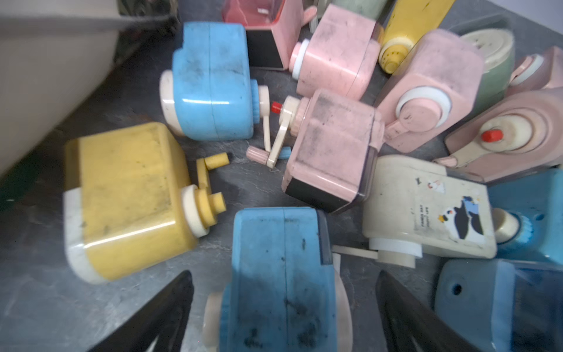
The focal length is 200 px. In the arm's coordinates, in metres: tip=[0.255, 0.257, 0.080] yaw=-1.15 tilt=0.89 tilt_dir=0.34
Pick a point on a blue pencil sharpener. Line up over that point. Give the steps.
Blue pencil sharpener: pixel (280, 243)
Going straight down, the gripper lands at: (282, 284)
Error right in the image ≈ -0.002 m
Error up in the image ≈ 0.018 m
Image right, in the arm's axes = (cos(yaw), sin(yaw)) = (cos(-1.15), sin(-1.15)) = (0.408, -0.913)
Image up, in the arm's axes = (-sin(yaw), cos(yaw)) = (0.913, 0.408)
Move = error right × image right + error up × image up = -0.002 × (0.408, -0.913) + 0.018 × (0.913, 0.408) = (0.016, 0.009) m
Goal = tip + move = (0.255, 0.257) + (0.016, 0.009) = (0.271, 0.266) m
Distance to move = √(0.016² + 0.009²) = 0.018 m
Lined up before the move (within 0.02 m)? 0.018 < 0.02, so yes
